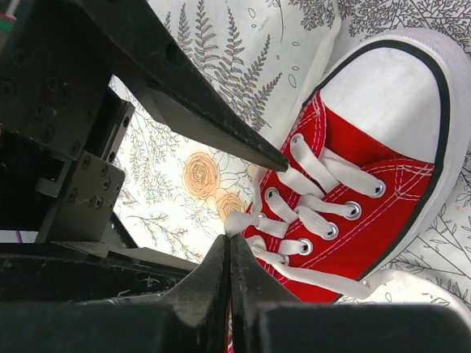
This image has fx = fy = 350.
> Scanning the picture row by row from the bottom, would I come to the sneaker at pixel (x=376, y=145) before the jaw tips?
no
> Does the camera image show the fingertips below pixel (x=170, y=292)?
no
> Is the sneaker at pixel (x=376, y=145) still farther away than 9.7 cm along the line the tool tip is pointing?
no
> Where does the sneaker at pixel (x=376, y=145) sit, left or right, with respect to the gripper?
right
